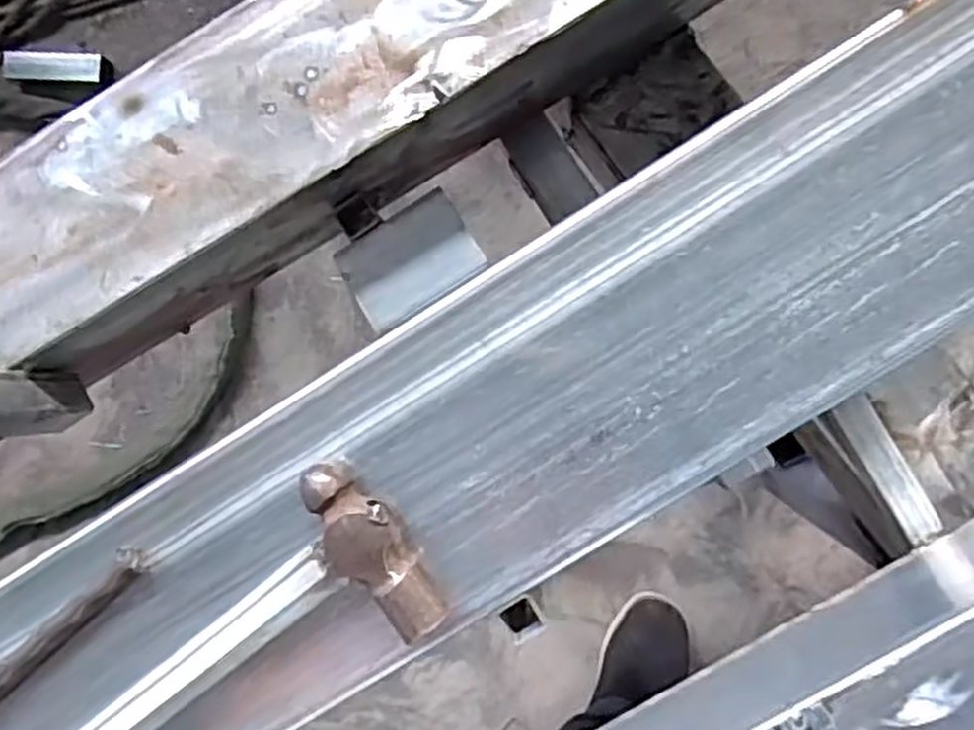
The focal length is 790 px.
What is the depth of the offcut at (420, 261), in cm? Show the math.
Edge pixels: (352, 295), (465, 225)
Actual size ≈ 7.0 cm
Apparent size = sqrt((465 - 352)^2 + (295 - 225)^2) = 133 px
Distance = focal length * actual size / apparent size = 790 * 7.0 / 133 = 41.6 cm
